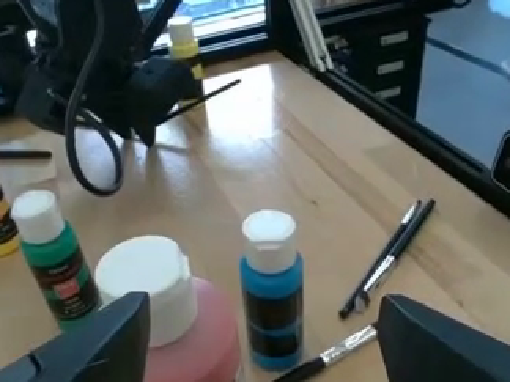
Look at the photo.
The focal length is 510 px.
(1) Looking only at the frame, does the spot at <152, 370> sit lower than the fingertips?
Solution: yes
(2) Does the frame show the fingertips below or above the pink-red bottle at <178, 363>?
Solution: above
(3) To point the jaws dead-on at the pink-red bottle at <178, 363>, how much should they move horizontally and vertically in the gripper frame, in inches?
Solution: 0.8 in to the left / 1.3 in down
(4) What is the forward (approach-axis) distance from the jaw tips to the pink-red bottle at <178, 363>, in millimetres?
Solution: 30 mm
